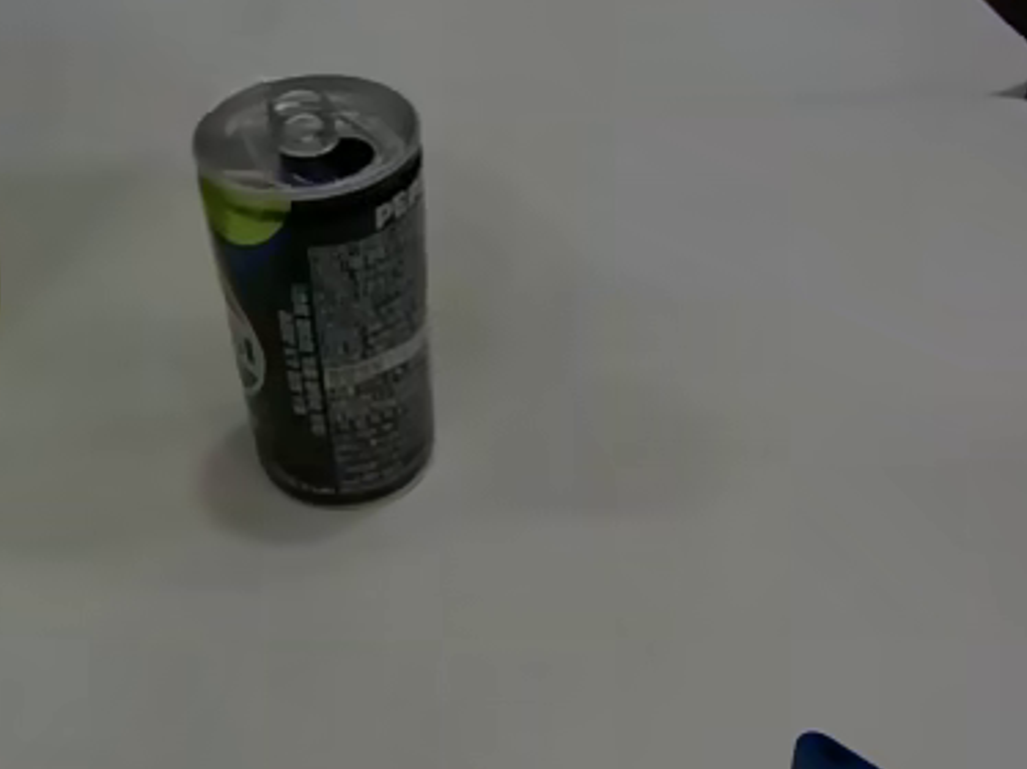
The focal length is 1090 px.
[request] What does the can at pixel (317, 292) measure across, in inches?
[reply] 1.9 in
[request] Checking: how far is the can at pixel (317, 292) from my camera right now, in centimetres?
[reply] 24.7 cm
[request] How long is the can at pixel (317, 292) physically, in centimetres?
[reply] 11.1 cm
